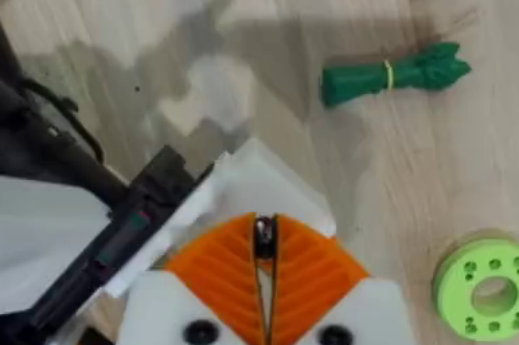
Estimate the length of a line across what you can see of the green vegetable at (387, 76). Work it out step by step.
Real size ≈ 9.8 cm
Opposite edges: (321, 91), (464, 60)
Size in pixels = sqrt((464 - 321)^2 + (91 - 60)^2) = 146 px
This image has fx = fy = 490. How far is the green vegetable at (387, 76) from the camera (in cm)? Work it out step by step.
Depth = focal length * real size / size in pixels = 490 * 9.8 / 146 = 32.9 cm
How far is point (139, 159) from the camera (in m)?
0.39
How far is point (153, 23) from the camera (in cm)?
35.7
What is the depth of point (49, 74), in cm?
37.0
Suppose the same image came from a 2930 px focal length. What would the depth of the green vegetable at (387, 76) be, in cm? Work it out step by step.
Depth = focal length * real size / size in pixels = 2930 * 9.8 / 146 = 196.7 cm
